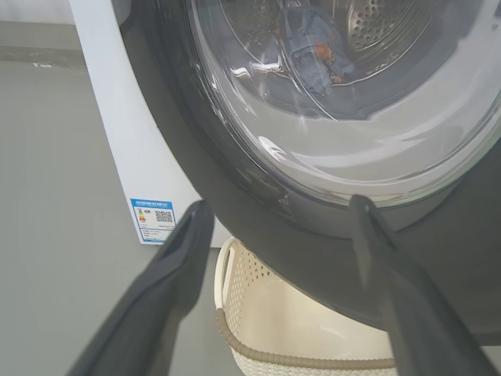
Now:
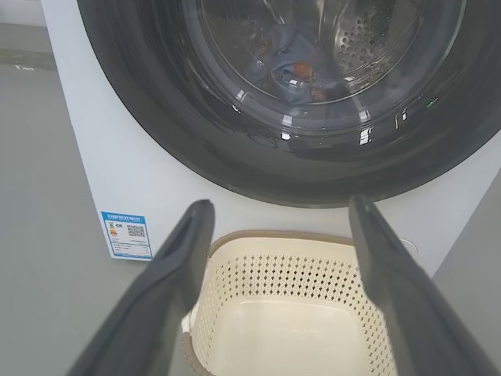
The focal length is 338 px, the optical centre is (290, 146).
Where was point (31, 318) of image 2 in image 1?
[70, 301]
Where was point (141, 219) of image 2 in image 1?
[169, 204]
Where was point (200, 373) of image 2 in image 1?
[235, 346]
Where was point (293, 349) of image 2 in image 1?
[319, 323]
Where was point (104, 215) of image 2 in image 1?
[133, 202]
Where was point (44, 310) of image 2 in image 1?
[81, 293]
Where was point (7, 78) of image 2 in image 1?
[27, 76]
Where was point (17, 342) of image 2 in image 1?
[58, 324]
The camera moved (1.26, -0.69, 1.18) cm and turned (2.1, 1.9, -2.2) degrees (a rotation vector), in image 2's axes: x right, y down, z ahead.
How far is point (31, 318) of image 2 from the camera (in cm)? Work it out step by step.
Match in image 1: (70, 301)
Lens distortion: too large to triangulate
Estimated depth ≈ 47.7 cm
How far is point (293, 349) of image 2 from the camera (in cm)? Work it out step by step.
Match in image 1: (319, 323)
Lens distortion: small
Without the rotation = (319, 323) rotated by (-2.1, -1.9, 2.2) degrees = (301, 340)
Parallax in y = 340 - 349 = -9 px, too small to triangulate
Estimated depth ≈ 50.2 cm
